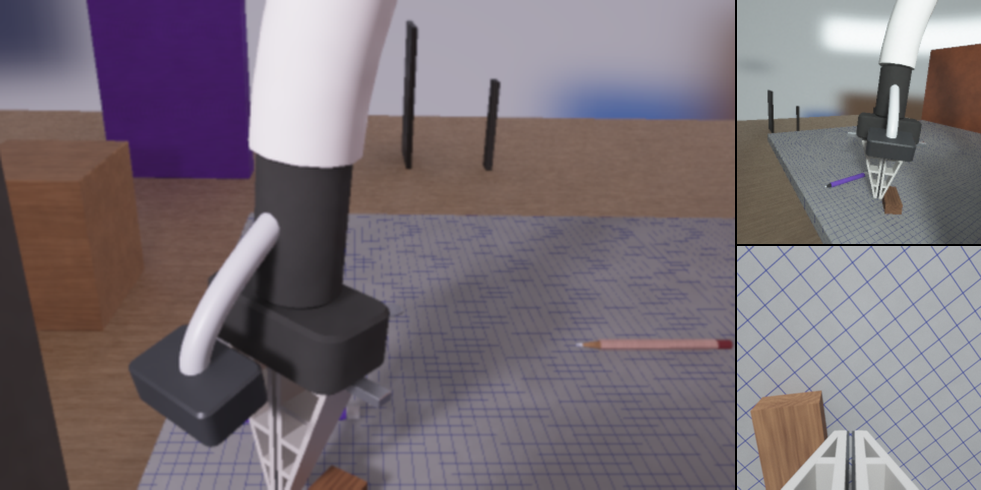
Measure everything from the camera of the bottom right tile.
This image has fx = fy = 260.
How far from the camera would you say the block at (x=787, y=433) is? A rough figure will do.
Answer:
It's 11 cm away.
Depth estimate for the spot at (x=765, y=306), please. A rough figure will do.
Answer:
Its depth is about 11 cm.
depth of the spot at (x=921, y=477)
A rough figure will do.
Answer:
That's 14 cm.
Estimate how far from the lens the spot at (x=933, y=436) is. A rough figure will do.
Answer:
Its depth is about 13 cm.
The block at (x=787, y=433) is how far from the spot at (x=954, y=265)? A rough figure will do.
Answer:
Roughly 10 cm.
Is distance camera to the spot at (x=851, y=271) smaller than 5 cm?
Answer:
No
